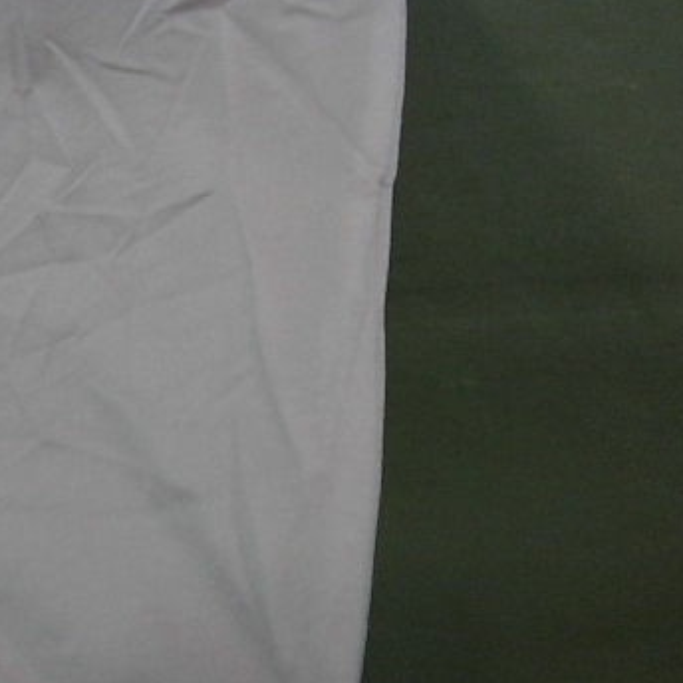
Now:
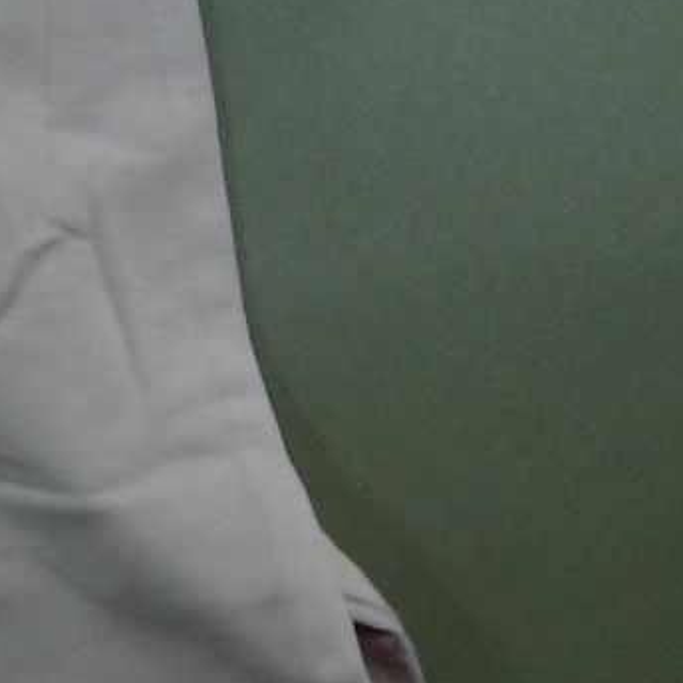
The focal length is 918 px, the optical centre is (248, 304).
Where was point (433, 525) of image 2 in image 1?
out of view
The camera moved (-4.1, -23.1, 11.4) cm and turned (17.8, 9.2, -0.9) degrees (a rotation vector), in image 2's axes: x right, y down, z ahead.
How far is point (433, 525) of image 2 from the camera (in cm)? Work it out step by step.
Same point in image 1: out of view, so can't triangulate
Depth ≈ 15.9 cm
